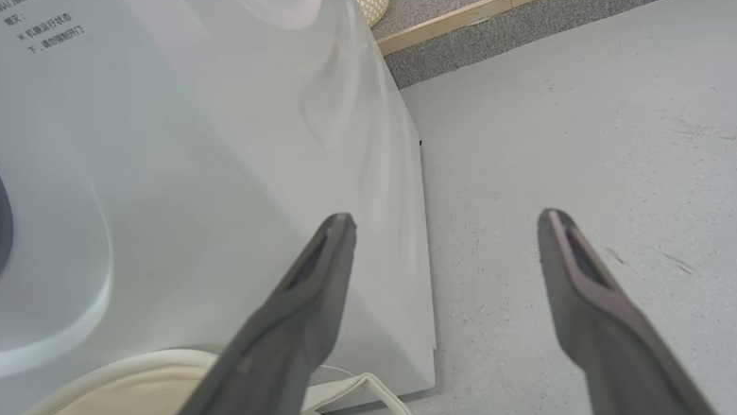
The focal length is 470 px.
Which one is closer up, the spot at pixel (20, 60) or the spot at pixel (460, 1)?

The spot at pixel (20, 60)

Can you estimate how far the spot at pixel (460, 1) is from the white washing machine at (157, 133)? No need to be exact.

73 cm

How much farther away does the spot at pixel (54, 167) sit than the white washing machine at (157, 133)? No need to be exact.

4 cm

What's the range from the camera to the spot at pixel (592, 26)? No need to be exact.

80 cm

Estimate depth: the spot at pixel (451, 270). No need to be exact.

59 cm

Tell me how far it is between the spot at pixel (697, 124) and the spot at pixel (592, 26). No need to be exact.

34 cm

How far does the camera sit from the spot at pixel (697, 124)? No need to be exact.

55 cm

